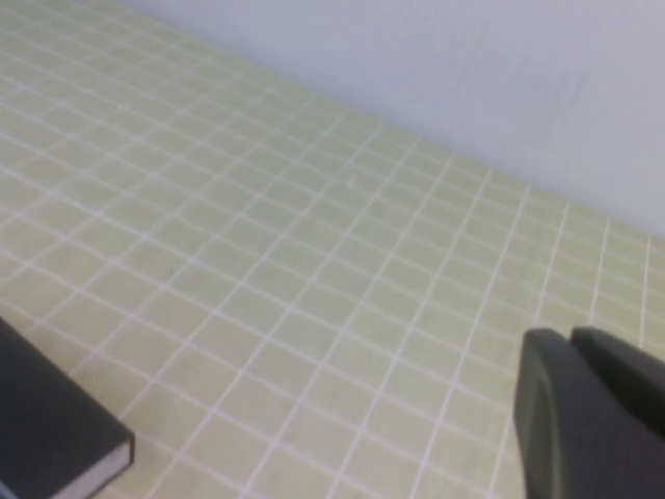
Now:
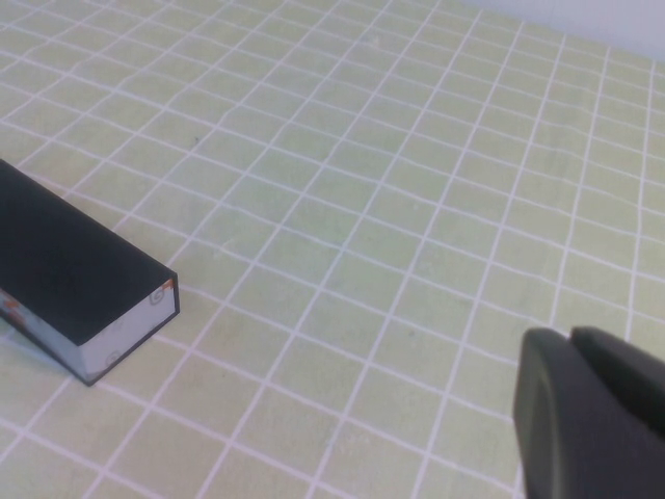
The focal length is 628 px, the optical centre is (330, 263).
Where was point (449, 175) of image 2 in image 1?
[409, 325]
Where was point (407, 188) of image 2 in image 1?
[369, 338]
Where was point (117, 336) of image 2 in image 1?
[67, 496]
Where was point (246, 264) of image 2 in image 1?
[205, 412]
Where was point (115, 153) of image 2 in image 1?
[90, 281]
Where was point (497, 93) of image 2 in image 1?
[461, 241]
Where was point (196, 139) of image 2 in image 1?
[171, 271]
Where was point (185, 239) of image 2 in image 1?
[147, 381]
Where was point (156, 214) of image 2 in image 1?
[122, 352]
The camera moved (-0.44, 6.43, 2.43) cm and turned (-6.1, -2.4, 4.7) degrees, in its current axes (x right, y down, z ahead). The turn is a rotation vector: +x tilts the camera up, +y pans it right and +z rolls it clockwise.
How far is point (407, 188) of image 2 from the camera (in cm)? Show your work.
In image 1: (369, 338)
Lens distortion: small
Without the rotation = (369, 338) rotated by (6.1, 2.4, -4.7) degrees = (398, 266)
Shift in y = 266 − 188 = 78 px
Pixels from centre = 266 − 263 = 3 px
Depth = (focal length × move down − pixels from centre × move ahead) ÷ shift = (628 × 6.43 − 3 × 2.43) ÷ 78 = (4038.04 − 7.29) ÷ 78 = 4030.75 ÷ 78 = 51.7 cm
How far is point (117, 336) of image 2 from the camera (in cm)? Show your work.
In image 1: (67, 496)
Lens distortion: small
Without the rotation = (67, 496) rotated by (6.1, 2.4, -4.7) degrees = (122, 438)
Shift in y = 438 − 336 = 102 px
Pixels from centre = 438 − 263 = 175 px
Depth = (focal length × move down − pixels from centre × move ahead) ÷ shift = (628 × 6.43 − 175 × 2.43) ÷ 102 = (4038.04 − 425.25) ÷ 102 = 3612.79 ÷ 102 = 35.4 cm
